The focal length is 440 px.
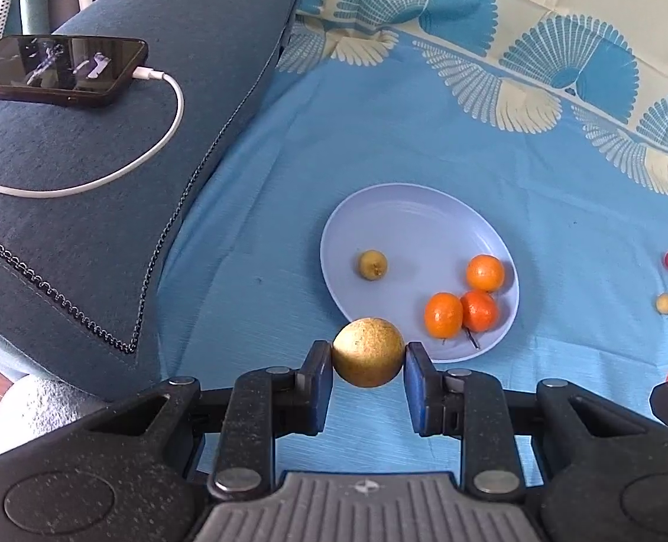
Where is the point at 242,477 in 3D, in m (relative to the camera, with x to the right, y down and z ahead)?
(-0.015, 0.033, 0.064)

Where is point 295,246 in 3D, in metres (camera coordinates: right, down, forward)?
(-0.036, -0.022, 0.404)

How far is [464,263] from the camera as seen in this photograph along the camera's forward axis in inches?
16.51

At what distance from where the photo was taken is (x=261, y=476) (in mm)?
65

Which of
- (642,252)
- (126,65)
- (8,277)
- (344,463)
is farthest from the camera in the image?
(642,252)

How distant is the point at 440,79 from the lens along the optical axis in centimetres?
56.9

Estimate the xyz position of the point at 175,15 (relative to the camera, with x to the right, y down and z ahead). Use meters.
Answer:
(-0.151, -0.230, 0.335)

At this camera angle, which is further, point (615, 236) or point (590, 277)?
point (615, 236)

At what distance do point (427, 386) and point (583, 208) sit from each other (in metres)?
0.515

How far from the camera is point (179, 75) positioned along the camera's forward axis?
0.320 metres

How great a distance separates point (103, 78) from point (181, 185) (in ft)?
0.417

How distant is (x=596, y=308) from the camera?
0.423 meters

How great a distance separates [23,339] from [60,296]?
0.035 m

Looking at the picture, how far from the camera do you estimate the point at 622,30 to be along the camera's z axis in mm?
525

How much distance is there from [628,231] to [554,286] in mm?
187

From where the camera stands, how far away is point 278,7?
482mm

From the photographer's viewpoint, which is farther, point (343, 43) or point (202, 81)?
point (343, 43)

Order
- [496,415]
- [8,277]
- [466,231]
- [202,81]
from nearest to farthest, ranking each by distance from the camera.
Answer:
[496,415]
[8,277]
[202,81]
[466,231]

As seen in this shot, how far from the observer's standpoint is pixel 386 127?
1.688ft

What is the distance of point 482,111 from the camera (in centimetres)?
56.1

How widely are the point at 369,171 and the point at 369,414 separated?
263 millimetres

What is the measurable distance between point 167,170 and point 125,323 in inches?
4.74

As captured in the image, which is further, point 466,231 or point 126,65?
point 466,231
